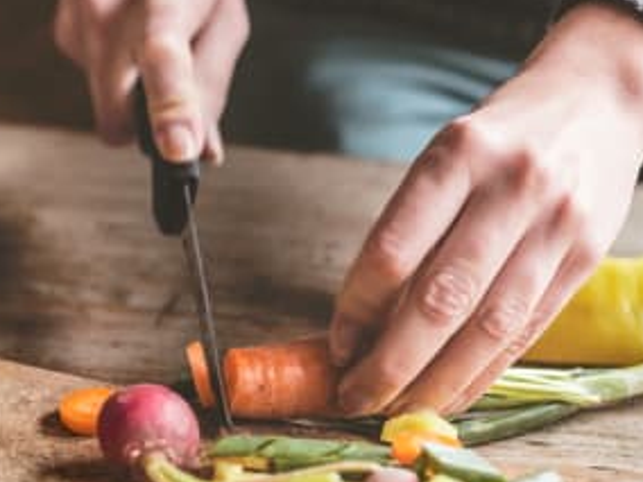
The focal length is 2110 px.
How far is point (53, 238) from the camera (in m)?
1.060
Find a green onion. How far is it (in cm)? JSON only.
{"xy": [619, 385], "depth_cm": 90.0}
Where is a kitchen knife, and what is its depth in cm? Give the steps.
Pixel: (179, 222)
Edges: (139, 82), (229, 426)
Apparent size = √((229 − 139)² + (426 − 82)²) = 356 px
Physical size ≈ 15.0 cm
Depth = focal length × physical size / apparent size = 2110 × 15.0 / 356 = 88.9 cm
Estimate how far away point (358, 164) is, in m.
1.128
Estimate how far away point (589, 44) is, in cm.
88.9
